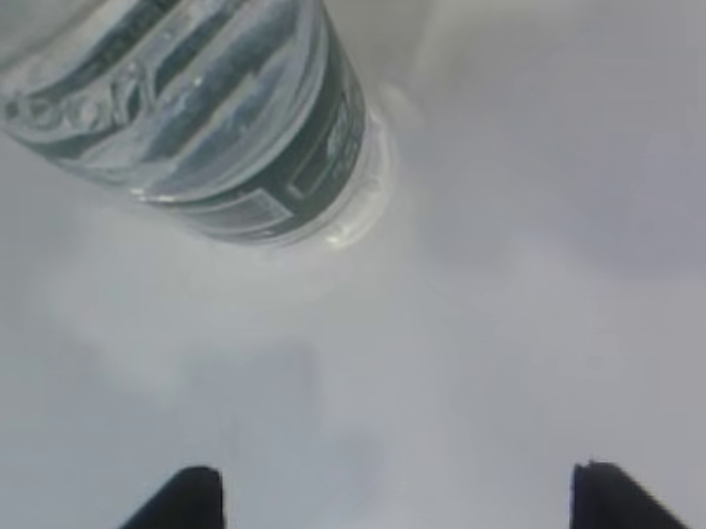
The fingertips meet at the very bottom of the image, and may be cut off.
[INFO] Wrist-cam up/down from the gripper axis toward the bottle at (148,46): up
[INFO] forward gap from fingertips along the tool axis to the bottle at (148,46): 1.1 inches
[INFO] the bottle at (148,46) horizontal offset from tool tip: 1.4 inches to the left
